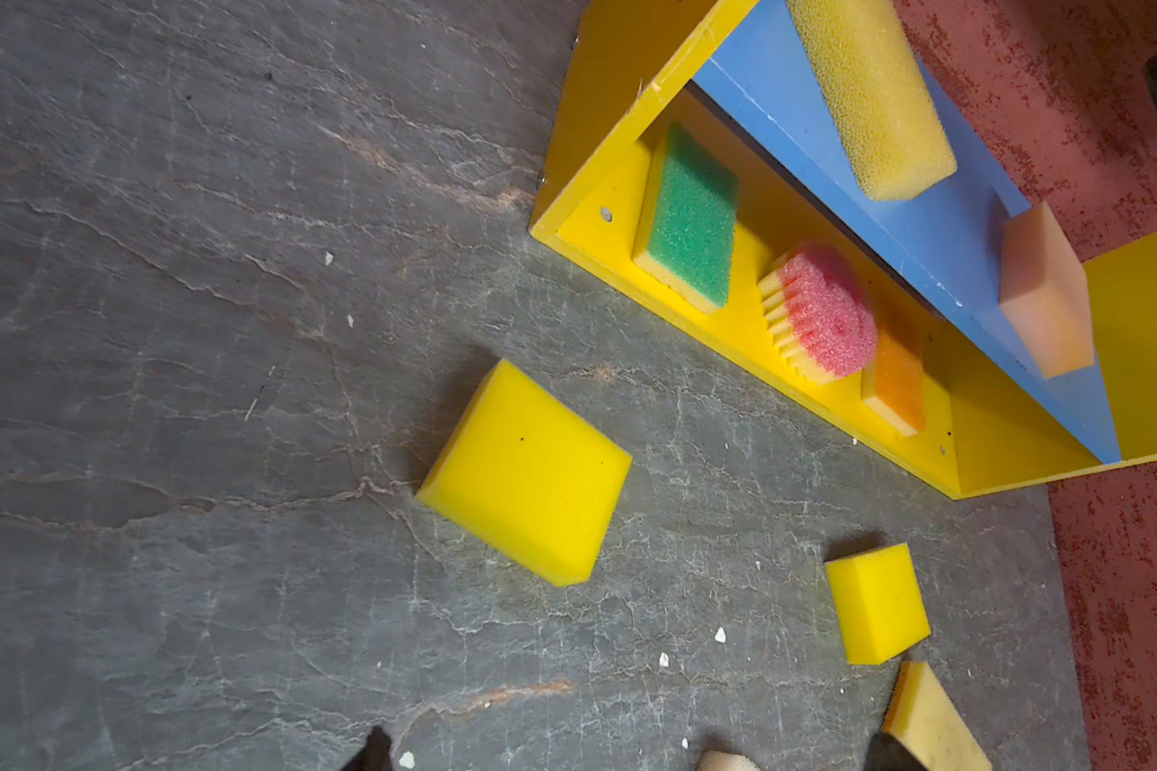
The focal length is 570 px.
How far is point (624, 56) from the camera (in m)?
0.29
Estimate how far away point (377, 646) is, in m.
0.24
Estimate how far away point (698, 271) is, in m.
0.38
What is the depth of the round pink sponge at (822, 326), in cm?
41.5
